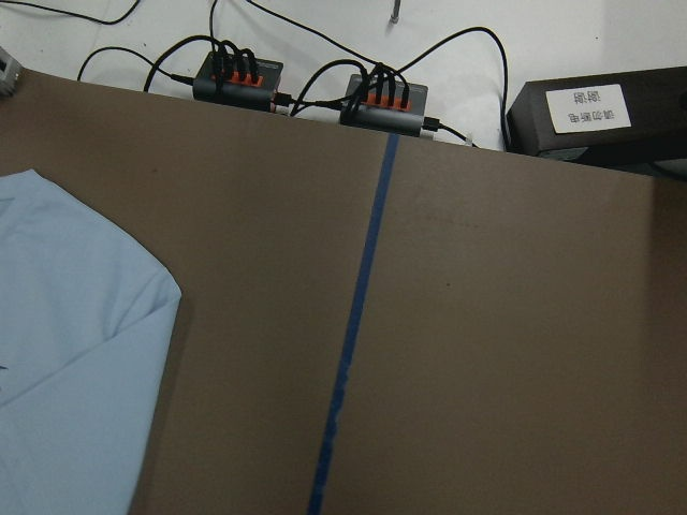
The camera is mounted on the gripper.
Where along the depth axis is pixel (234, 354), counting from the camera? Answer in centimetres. 43.2
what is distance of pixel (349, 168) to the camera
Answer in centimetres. 47.0
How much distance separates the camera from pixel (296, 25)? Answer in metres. 0.627
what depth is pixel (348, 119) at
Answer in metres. 0.533
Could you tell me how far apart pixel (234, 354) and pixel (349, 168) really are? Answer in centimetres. 20.0
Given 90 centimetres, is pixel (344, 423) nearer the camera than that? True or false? true
